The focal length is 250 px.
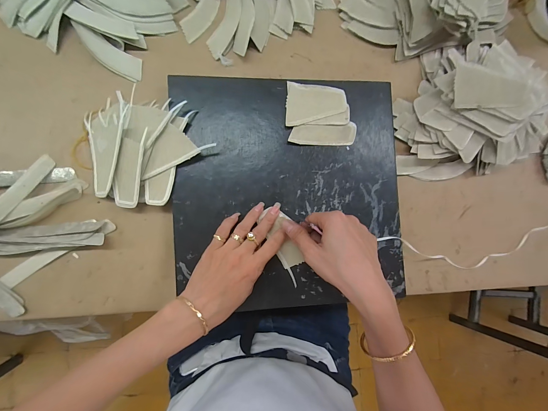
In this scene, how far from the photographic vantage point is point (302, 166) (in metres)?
0.336

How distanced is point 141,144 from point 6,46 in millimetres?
216

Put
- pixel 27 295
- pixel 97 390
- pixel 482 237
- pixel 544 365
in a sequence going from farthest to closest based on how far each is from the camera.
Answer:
pixel 544 365 > pixel 482 237 > pixel 27 295 > pixel 97 390

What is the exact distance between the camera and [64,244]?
0.299 metres

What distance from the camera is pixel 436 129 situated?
0.350 metres

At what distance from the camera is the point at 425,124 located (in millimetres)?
356

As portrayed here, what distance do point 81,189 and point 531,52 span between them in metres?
0.730

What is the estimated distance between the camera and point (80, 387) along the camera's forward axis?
0.787 ft

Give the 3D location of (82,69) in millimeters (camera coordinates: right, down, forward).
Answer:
(-251, -180, 327)

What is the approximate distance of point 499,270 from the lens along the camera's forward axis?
0.383m

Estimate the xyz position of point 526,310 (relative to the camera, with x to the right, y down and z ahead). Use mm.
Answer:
(1140, 476, 1113)

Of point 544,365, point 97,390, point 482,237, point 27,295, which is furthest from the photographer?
point 544,365

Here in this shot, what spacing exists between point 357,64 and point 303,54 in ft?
0.273

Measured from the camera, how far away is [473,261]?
376 mm

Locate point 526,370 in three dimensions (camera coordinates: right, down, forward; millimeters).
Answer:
(1203, 788, 1172)

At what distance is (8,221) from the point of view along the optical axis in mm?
290

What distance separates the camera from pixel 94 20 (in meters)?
0.317

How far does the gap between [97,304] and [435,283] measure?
0.476 meters

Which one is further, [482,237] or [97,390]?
[482,237]

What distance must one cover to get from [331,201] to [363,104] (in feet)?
0.476

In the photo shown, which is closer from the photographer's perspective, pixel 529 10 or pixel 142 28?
pixel 142 28

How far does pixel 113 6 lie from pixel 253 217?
1.063 ft
